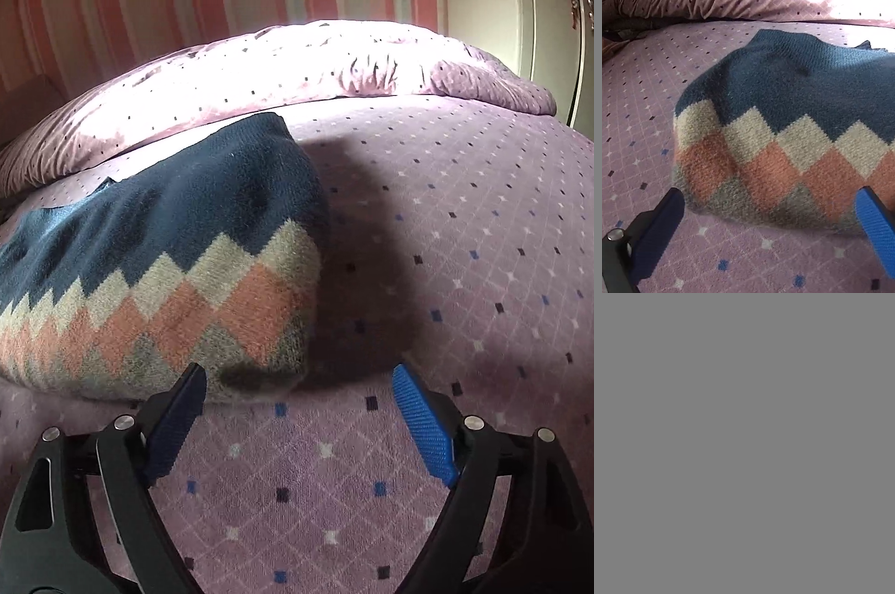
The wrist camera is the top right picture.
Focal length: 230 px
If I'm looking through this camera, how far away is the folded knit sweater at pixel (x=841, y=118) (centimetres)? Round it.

Roughly 17 cm.

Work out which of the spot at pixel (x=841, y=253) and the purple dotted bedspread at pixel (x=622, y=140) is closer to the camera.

The spot at pixel (x=841, y=253) is closer to the camera.

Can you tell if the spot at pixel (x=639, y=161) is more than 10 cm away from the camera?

yep

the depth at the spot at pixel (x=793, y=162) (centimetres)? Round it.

About 15 cm from the camera.

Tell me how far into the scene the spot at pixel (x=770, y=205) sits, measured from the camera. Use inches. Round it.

The camera is 6 in from the spot at pixel (x=770, y=205).

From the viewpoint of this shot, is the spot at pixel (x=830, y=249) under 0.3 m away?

yep

